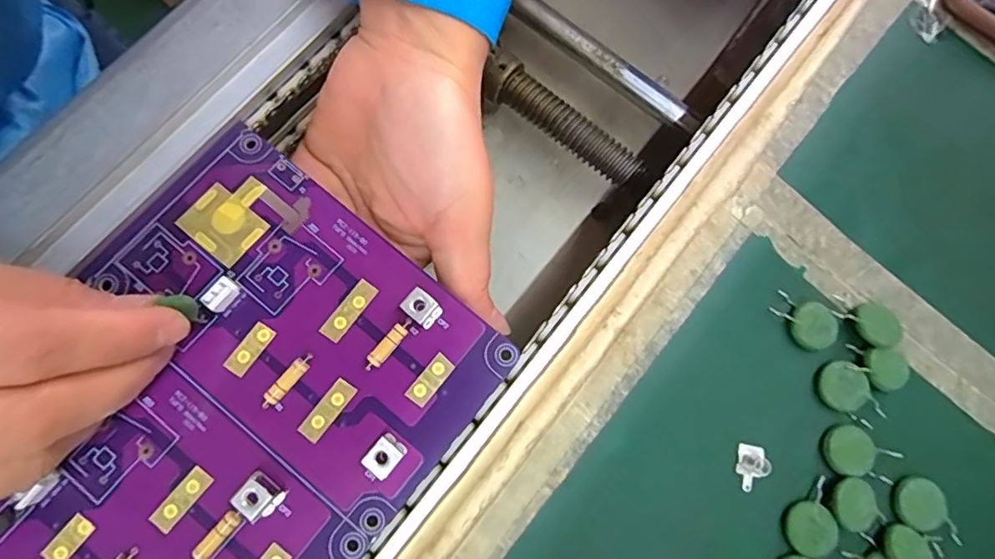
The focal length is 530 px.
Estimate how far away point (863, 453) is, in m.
0.18
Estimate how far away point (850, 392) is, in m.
0.18
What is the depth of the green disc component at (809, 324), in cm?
19.0
